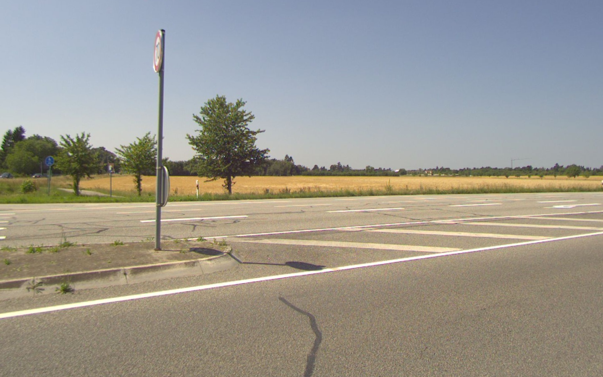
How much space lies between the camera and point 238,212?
473 inches

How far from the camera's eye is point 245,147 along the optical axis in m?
30.4

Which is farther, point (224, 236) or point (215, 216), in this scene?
point (215, 216)

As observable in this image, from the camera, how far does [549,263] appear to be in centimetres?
681

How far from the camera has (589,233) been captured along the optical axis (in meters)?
10.1

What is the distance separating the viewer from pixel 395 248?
295 inches

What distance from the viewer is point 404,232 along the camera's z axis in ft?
29.8

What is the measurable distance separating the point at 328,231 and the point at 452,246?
2.42 metres

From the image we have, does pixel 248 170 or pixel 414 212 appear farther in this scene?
pixel 248 170

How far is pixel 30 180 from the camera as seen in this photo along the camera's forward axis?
45.5 meters

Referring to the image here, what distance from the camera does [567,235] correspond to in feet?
31.4

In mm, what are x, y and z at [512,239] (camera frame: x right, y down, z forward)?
(4243, 983, 8777)

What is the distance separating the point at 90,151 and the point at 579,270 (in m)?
38.5

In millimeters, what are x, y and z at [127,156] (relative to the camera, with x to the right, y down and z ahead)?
(-14454, -2543, 33279)

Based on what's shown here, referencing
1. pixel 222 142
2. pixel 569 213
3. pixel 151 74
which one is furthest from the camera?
pixel 222 142

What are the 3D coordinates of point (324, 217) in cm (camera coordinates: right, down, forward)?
(58, 75, 1111)

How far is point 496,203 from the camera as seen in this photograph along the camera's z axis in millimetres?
16676

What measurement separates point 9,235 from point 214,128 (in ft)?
76.6

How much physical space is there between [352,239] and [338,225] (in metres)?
1.92

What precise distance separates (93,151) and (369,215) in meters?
33.5

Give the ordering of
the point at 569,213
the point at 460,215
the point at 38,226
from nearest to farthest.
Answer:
1. the point at 38,226
2. the point at 460,215
3. the point at 569,213

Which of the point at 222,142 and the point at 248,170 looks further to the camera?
the point at 248,170

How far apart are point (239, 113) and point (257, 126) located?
5.65 ft
